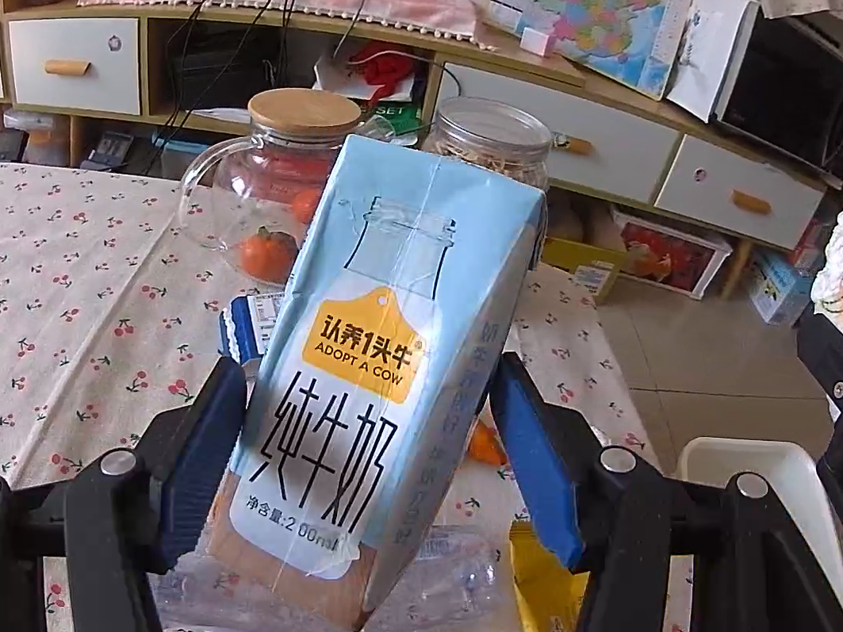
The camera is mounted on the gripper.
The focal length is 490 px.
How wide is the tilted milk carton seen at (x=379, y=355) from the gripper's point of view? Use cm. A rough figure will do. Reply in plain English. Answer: Just about 5 centimetres.
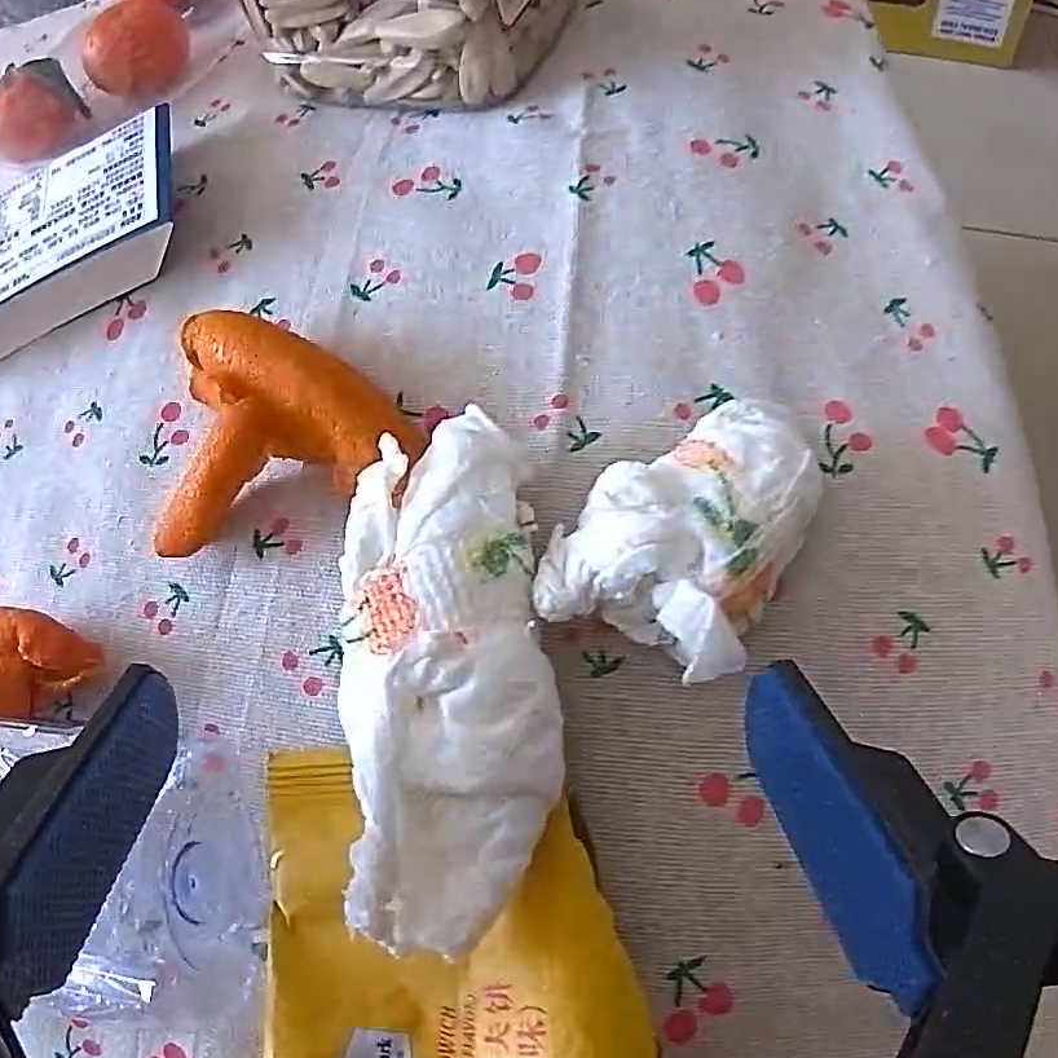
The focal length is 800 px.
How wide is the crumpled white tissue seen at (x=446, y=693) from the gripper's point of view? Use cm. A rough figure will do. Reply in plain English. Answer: Just about 4 centimetres.
